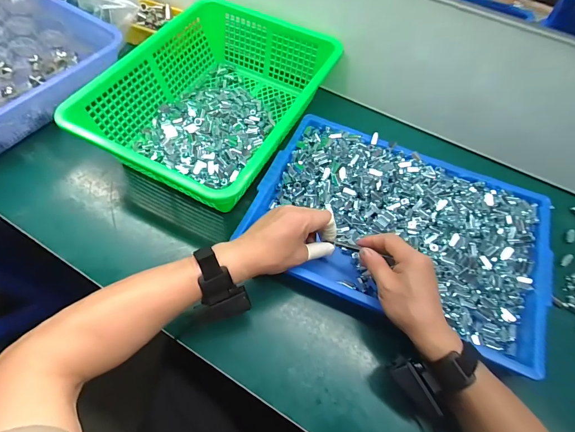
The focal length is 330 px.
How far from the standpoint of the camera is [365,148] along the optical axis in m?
0.55

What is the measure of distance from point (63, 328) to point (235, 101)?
0.49 m

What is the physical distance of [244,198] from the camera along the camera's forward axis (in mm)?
537

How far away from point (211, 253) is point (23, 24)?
63.1cm

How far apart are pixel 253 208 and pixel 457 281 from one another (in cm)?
31.6

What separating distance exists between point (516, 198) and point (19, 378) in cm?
65.8

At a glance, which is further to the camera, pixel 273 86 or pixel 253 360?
pixel 273 86

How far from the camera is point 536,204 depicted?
0.53 m

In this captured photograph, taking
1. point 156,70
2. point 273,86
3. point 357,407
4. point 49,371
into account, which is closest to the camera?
point 49,371

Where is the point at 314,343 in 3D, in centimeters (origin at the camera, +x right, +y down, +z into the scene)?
(3.6, 17.1, 44.5)

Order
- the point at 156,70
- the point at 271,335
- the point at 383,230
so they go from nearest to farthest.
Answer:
1. the point at 271,335
2. the point at 383,230
3. the point at 156,70

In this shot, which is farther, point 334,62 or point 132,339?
point 334,62

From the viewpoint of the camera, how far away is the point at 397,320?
376 mm

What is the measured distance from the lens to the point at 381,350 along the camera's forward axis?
1.418ft

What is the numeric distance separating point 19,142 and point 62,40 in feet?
0.73

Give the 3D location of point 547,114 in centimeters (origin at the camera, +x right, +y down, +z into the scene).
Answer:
(40.3, -15.8, 51.1)

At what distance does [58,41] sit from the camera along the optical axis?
2.157 feet

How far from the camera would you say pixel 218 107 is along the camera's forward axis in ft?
2.08

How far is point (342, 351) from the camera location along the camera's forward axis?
1.440 ft

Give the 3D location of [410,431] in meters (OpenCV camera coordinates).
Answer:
(0.147, 0.258, 0.393)

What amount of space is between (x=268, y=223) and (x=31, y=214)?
15.65 inches

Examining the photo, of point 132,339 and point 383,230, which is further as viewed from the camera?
point 383,230

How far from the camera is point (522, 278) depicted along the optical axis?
46.6cm
